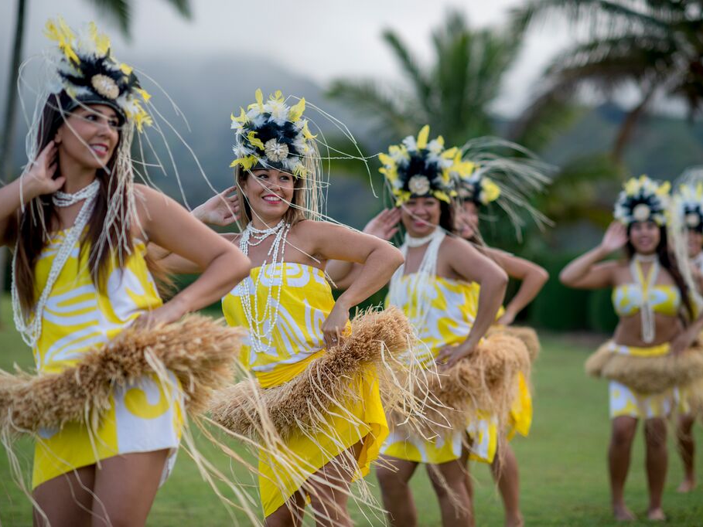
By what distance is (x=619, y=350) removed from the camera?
5743 mm

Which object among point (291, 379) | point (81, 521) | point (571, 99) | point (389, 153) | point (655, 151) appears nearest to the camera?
point (81, 521)

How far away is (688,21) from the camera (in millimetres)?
14155

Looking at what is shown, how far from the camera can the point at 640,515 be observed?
17.1 ft

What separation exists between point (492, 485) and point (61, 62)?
4.70 metres

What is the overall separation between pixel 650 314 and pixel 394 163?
2208 mm

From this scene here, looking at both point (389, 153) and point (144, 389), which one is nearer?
point (144, 389)

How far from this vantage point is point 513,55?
20125 millimetres

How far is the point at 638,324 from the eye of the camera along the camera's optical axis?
574 cm

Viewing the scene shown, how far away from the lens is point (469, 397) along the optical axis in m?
4.19

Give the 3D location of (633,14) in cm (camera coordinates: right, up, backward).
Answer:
(478, 424, -1463)

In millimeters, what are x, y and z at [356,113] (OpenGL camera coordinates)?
(110, 3504, -20282)

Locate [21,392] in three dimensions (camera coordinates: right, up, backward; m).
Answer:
(-0.87, -0.34, -2.29)

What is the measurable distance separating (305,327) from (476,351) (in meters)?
1.42

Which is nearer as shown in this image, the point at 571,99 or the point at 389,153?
the point at 389,153

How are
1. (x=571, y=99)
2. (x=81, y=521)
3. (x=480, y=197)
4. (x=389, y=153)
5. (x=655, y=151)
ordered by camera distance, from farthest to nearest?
1. (x=655, y=151)
2. (x=571, y=99)
3. (x=480, y=197)
4. (x=389, y=153)
5. (x=81, y=521)

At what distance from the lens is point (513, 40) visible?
53.3 feet

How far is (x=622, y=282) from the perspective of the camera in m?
5.75

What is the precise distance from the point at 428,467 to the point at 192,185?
39490 millimetres

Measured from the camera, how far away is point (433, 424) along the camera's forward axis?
4201 millimetres

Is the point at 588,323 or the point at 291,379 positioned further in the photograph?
the point at 588,323

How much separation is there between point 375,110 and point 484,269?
53.9 feet

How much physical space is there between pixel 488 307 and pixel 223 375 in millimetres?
2043
